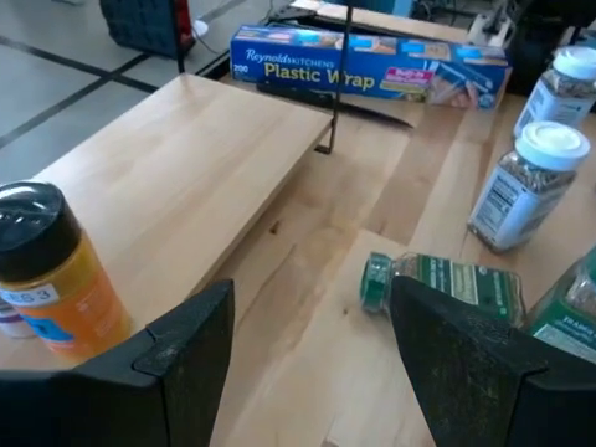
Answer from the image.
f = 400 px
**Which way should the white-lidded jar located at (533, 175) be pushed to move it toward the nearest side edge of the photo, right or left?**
right

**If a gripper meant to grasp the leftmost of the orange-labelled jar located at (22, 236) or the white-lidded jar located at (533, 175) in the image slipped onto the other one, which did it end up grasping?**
the white-lidded jar

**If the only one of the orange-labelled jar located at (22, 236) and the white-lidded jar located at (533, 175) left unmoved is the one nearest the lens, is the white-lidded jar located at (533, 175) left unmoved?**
no

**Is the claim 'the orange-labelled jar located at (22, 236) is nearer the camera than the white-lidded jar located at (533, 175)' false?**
no

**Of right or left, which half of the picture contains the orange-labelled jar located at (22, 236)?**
left

